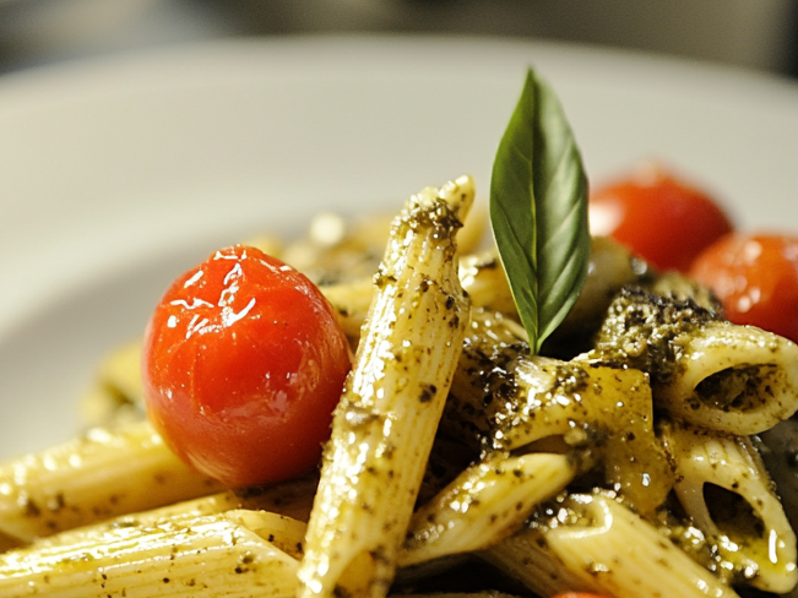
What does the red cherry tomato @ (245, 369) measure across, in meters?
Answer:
0.024 m
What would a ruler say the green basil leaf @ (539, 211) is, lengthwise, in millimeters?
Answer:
29 mm
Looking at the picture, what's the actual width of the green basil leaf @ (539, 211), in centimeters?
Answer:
1.0 cm
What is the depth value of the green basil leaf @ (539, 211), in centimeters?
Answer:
26.1 cm
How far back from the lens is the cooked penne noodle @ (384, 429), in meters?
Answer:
0.252 m
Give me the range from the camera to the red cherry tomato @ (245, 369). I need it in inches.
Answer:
10.0 in
